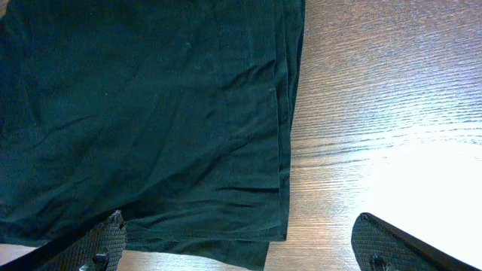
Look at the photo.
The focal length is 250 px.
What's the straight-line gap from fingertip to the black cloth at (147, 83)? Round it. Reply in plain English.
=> Distance is 19 centimeters.
